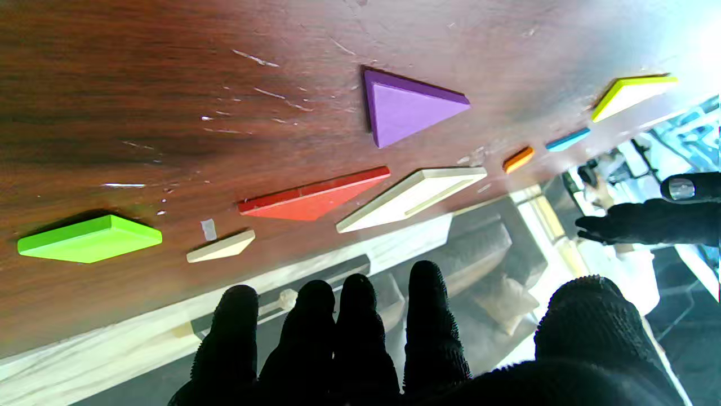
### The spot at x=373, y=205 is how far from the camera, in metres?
0.383 metres

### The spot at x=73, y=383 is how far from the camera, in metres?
0.463 metres

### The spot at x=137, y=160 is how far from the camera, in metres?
0.141 metres

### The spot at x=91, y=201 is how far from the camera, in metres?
0.156 metres

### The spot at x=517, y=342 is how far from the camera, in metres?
0.827 metres

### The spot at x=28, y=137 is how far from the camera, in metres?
0.106 metres

